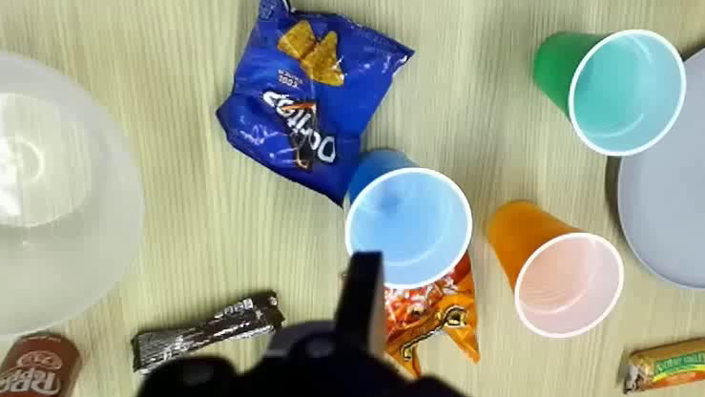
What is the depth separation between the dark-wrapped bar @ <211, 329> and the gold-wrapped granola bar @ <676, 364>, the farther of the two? ~9.8 centimetres
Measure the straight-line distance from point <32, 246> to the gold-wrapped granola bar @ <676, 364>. ~62.4 centimetres
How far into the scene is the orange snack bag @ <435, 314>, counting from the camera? ~61.8 centimetres
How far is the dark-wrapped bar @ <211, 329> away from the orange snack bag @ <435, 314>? ~19.4 centimetres
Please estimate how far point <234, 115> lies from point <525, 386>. ~40.9 centimetres
